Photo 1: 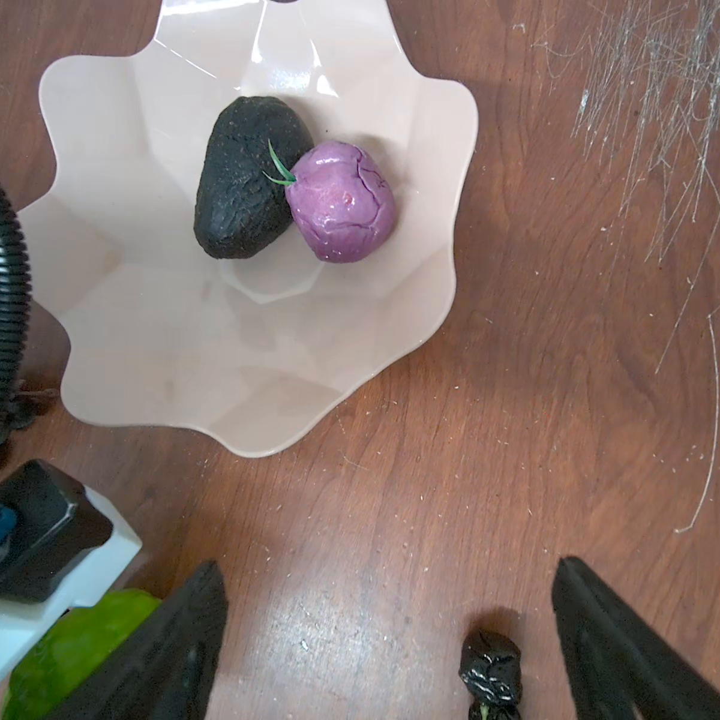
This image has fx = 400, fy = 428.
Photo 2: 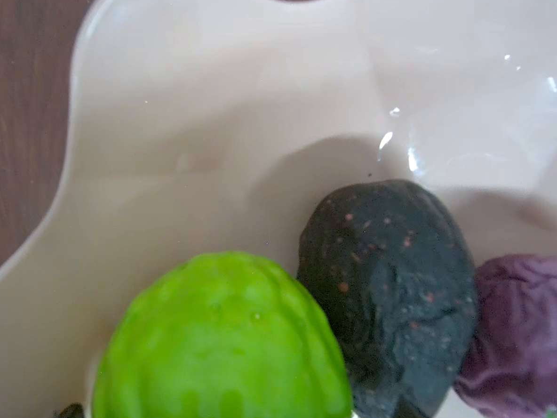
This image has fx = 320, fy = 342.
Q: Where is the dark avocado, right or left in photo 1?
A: left
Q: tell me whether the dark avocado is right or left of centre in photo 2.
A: right
